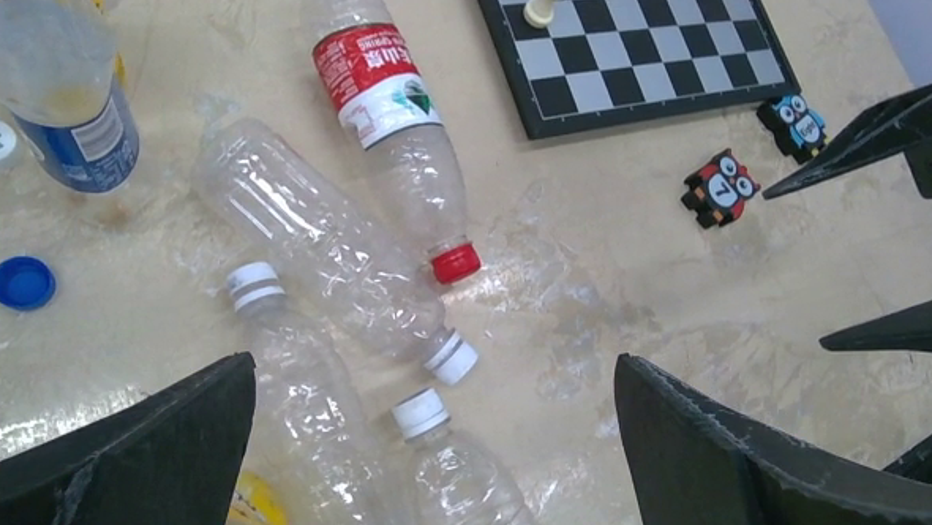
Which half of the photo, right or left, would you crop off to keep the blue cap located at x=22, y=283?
right

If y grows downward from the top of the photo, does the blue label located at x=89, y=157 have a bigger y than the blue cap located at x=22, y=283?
no

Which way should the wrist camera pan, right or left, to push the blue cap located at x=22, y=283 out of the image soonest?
right

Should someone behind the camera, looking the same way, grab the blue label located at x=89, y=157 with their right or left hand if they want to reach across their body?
right

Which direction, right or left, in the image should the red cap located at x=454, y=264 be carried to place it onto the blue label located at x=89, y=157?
left

